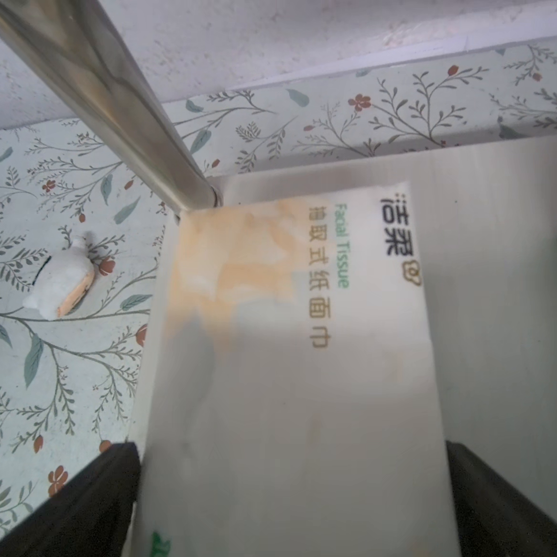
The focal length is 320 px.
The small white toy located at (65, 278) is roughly 0.038 m across.
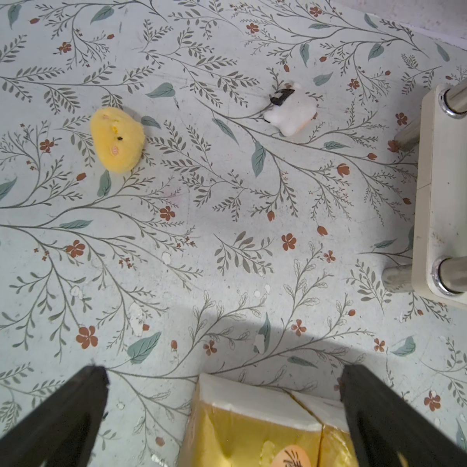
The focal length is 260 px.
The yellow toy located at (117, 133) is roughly 0.047 m across.
